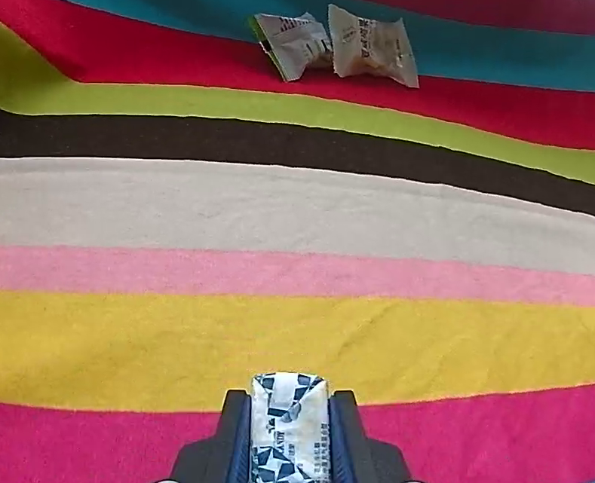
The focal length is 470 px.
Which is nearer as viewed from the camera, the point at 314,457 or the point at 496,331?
the point at 314,457

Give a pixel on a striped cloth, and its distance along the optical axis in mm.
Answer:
(67,307), 137 mm

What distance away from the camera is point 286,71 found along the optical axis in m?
0.297

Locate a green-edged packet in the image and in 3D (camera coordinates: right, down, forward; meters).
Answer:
(289, 44), at (-0.005, -0.135, 0.301)

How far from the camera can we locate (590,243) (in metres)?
0.242

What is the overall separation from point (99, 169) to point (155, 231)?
0.050 meters

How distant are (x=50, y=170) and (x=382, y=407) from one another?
0.545 feet

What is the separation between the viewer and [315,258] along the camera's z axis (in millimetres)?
178

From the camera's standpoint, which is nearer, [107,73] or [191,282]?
[191,282]

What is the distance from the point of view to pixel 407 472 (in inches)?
3.28

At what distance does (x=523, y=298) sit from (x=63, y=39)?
0.973ft

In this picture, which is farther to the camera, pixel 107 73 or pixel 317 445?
pixel 107 73

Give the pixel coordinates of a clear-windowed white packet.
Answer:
(373,47)

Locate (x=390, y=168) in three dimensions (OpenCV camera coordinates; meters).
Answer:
(0.049, -0.039, 0.241)

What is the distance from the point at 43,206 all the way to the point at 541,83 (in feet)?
1.331

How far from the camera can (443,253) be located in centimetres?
19.8

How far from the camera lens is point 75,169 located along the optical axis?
18.9 cm

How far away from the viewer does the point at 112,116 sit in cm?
22.6

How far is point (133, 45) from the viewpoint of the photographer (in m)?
0.282

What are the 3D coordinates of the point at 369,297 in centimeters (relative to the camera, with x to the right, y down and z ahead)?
(2.6, 2.0, 16.9)
